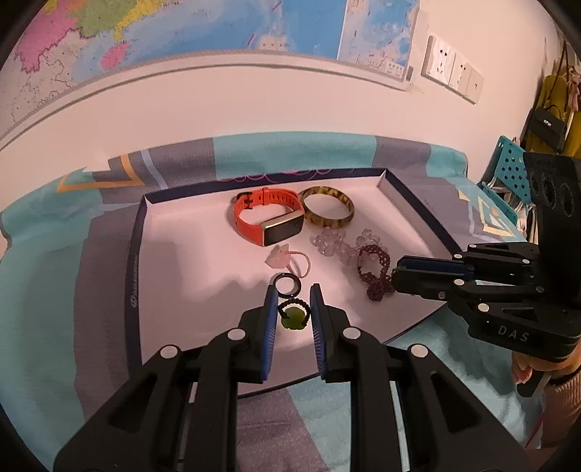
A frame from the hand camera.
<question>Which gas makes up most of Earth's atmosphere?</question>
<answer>Nitrogen</answer>
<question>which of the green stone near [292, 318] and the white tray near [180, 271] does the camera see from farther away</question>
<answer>white tray</answer>
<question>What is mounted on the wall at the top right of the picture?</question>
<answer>White electrical sockets or switches</answer>
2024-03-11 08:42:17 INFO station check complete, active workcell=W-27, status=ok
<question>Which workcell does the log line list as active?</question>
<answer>The active workcell is W-27.</answer>
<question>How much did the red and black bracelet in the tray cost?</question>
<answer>Can't tell from the photo</answer>
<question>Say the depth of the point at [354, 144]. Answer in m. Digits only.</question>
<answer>0.319</answer>
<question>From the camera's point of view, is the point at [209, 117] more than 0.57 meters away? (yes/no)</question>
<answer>No</answer>
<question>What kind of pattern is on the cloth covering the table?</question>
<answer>Broad stripes or bands</answer>
